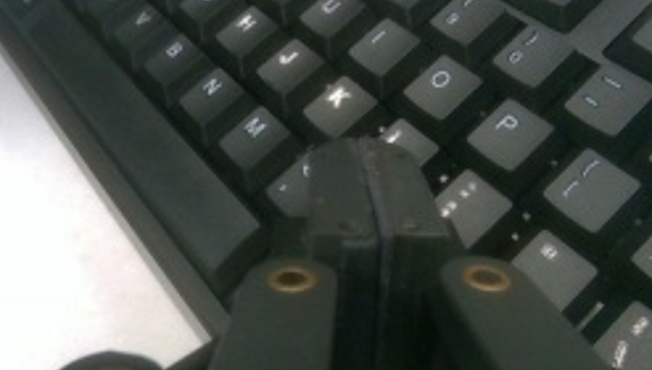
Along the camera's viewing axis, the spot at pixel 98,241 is 15 centimetres out.
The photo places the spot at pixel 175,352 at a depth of 14 centimetres.
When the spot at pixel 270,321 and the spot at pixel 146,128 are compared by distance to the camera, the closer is the spot at pixel 270,321.
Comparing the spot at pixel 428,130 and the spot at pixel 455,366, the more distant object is the spot at pixel 428,130.
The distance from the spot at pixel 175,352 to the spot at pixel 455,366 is 8 centimetres.
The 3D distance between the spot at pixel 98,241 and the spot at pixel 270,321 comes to 11 centimetres.
